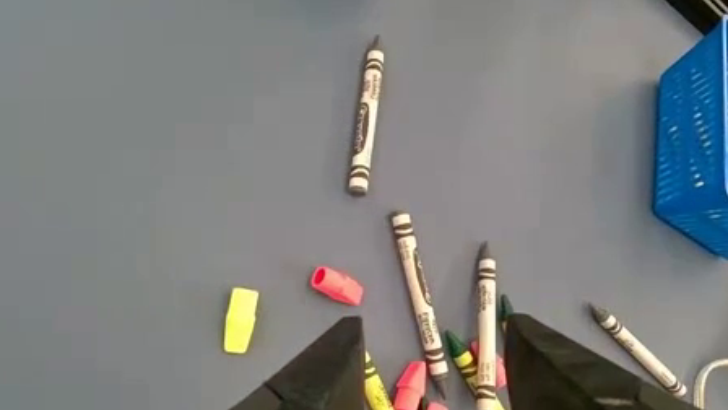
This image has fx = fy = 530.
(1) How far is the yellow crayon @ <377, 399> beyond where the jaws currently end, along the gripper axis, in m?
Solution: Approximately 0.093 metres.
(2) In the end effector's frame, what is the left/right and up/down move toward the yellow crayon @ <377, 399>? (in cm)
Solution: Move the gripper 1.3 centimetres to the left and 7.7 centimetres down.
